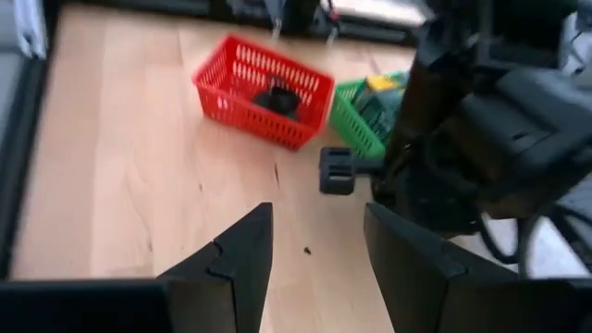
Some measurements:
Looking at this photo, what's the depth of the green basket at <346, 120>? Answer in centimeters. Roughly is fine. Just the number.
41

Measure the red basket at <235, 74> for me, longest side. Answer in centimeters. Roughly is fine. Just the number.
16

